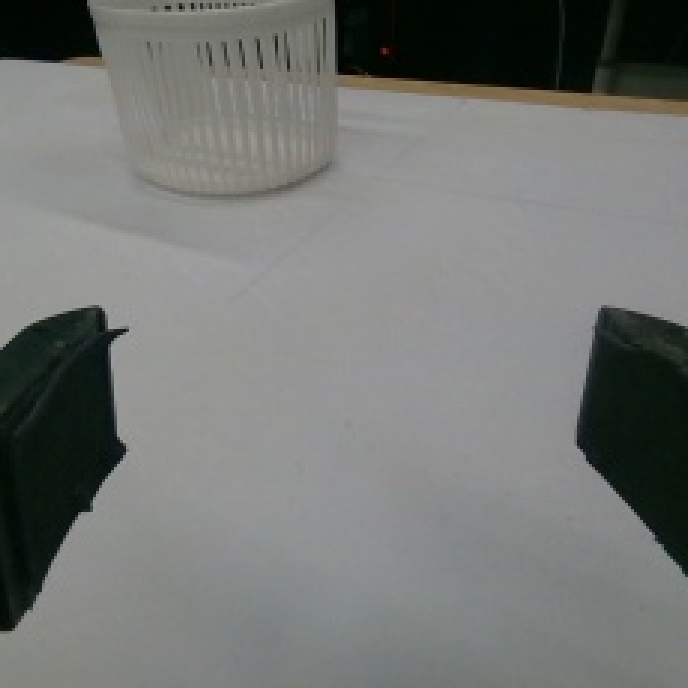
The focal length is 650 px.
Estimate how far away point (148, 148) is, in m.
0.352
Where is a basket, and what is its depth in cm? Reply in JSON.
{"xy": [213, 43], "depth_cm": 29.4}
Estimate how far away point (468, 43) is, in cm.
159.2
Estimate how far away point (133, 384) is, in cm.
22.9
